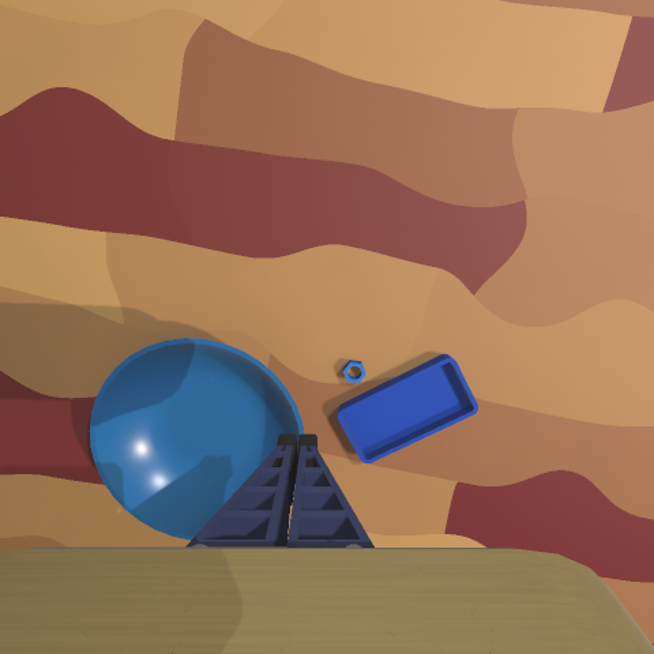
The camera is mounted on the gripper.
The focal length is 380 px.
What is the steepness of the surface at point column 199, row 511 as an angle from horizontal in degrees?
49°
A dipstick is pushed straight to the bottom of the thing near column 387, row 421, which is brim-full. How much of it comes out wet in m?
0.008 m
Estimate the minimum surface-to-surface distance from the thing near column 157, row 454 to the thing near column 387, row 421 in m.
0.026 m
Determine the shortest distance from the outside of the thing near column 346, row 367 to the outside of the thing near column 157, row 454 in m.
0.038 m
